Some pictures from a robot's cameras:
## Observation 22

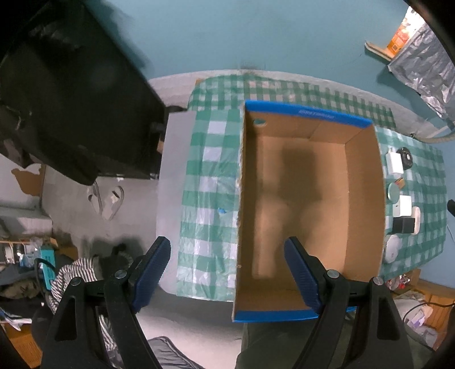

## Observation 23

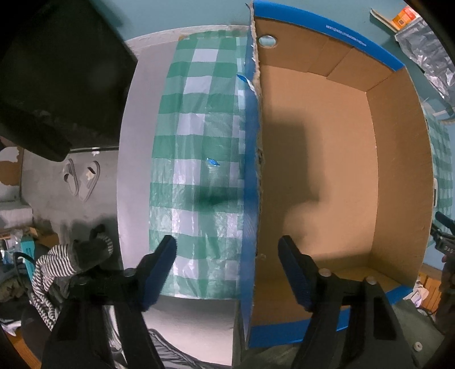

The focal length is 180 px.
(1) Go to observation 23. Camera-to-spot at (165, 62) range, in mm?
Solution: roughly 199 millimeters
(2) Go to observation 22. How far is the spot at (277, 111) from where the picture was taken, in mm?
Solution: roughly 233 millimeters
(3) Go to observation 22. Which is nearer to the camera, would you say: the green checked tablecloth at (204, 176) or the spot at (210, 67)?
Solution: the green checked tablecloth at (204, 176)
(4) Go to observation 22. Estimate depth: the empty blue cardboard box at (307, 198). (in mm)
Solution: roughly 301 millimeters
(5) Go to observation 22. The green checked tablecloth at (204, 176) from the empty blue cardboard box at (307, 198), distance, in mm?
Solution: roughly 198 millimeters
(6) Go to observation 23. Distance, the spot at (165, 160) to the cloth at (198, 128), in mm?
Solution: roughly 57 millimeters
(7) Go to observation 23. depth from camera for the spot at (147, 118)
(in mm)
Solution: roughly 200 millimeters
